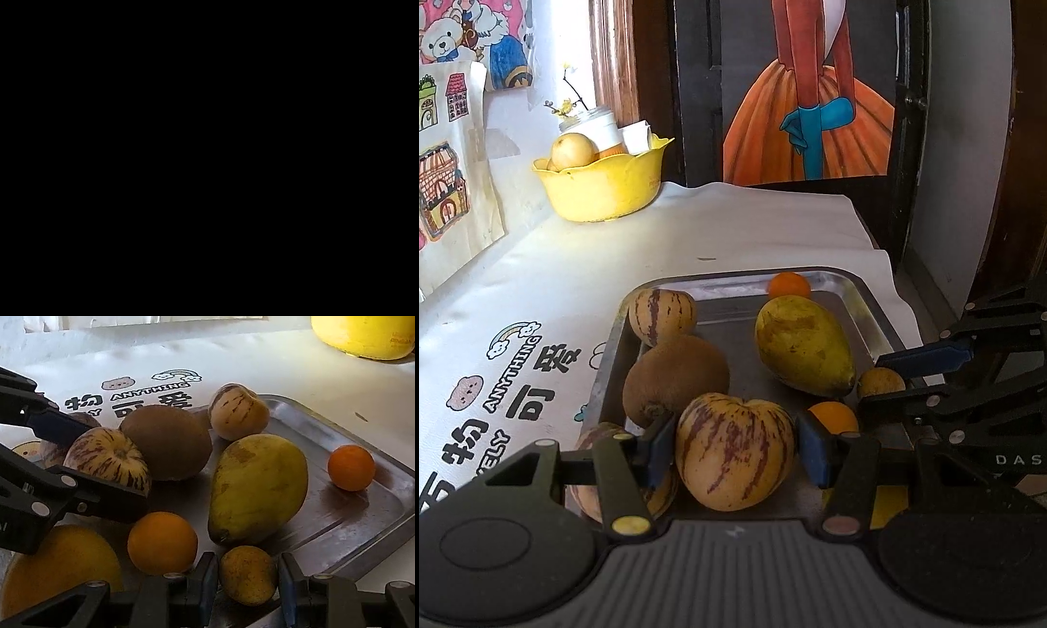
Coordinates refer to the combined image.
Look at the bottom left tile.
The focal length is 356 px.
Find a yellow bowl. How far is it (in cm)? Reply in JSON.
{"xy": [367, 328], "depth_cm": 42.1}
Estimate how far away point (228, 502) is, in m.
0.17
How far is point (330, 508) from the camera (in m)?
0.22
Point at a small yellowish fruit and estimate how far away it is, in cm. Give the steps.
Pixel: (247, 575)
Edges: (248, 545), (248, 606)
Size in the image = 606 − 545 = 61 px
Actual size ≈ 2.5 cm
Distance = focal length × actual size ÷ size in the image = 356 × 2.5 ÷ 61 = 14.6 cm
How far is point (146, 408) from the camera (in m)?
0.23
